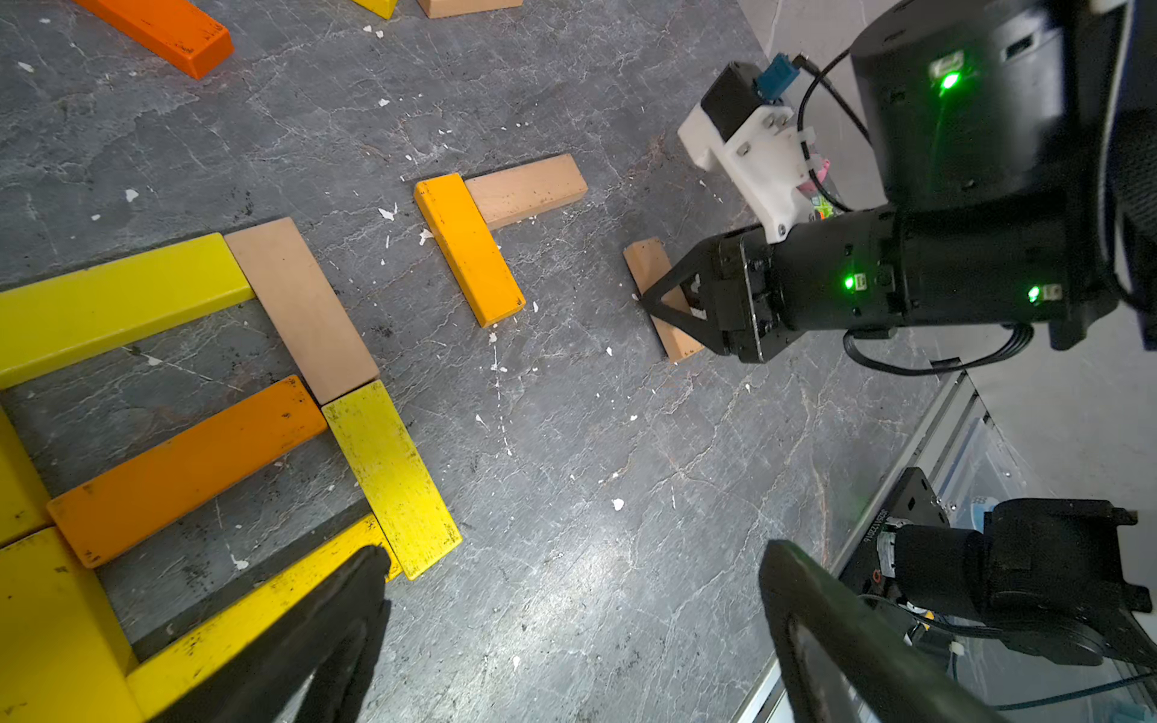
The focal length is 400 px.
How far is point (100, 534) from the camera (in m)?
0.151
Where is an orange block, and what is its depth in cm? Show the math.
Location: (118, 508)
Edges: (172, 439), (205, 502)
Span in the image = sqrt((205 - 172)**2 + (502 - 439)**2) = 71 px
Real span ~ 2.8 cm
Distance = focal length * real span / span in the image = 400 * 2.8 / 71 = 15.8 cm
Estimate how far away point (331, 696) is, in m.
0.080
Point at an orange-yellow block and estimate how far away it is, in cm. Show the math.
Location: (443, 199)
Edges: (434, 179), (505, 317)
Span in the image = sqrt((505 - 434)**2 + (317 - 179)**2) = 155 px
Real span ~ 9.0 cm
Distance = focal length * real span / span in the image = 400 * 9.0 / 155 = 23.2 cm
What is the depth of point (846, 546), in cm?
34.9
